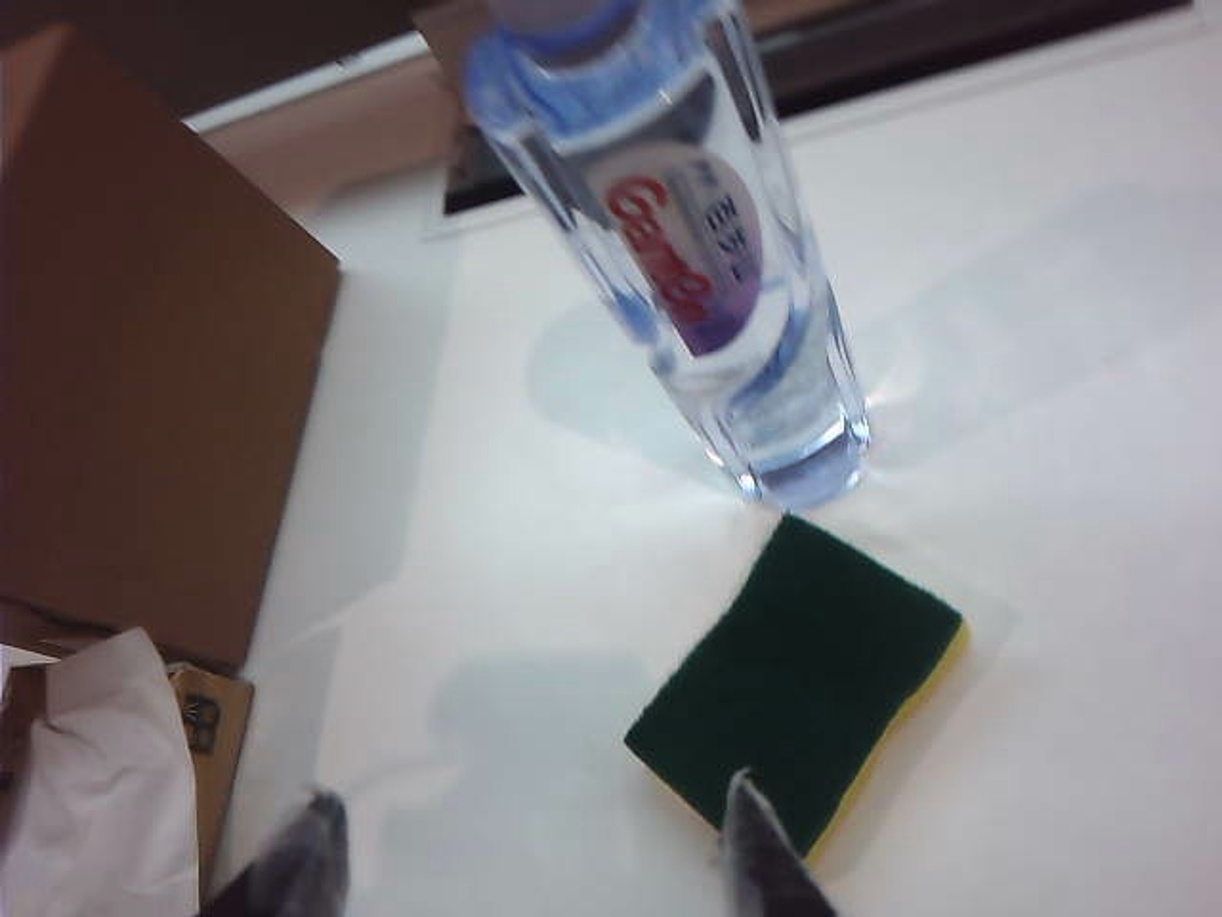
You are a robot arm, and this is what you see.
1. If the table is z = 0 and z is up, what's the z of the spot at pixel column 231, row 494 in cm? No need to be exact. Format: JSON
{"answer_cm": 4}
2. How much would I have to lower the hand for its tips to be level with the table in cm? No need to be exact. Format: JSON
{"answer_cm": 23}
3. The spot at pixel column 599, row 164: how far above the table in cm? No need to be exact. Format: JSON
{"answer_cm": 20}
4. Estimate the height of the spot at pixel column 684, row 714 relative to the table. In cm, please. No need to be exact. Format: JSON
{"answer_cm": 3}
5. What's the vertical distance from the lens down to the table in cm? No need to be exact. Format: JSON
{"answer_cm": 32}
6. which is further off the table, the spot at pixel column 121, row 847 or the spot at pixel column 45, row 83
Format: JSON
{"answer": "spot at pixel column 45, row 83"}
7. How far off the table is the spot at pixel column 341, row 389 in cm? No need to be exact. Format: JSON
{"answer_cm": 0}
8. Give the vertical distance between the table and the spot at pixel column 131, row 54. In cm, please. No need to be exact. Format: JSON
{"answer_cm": 8}
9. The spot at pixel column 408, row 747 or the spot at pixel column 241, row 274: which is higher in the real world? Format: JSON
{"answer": "spot at pixel column 241, row 274"}
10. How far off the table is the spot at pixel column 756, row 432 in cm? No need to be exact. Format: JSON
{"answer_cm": 6}
